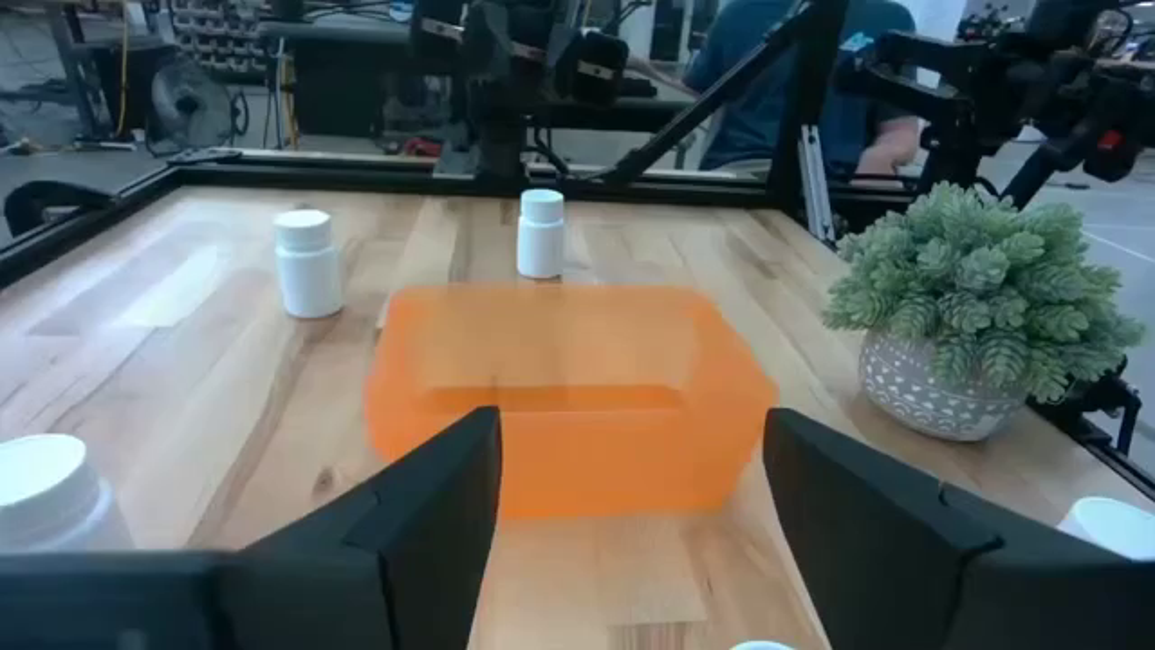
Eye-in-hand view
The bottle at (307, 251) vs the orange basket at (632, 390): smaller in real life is the bottle.
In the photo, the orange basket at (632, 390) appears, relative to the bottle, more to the right.
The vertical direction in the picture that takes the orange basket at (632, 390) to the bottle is up.
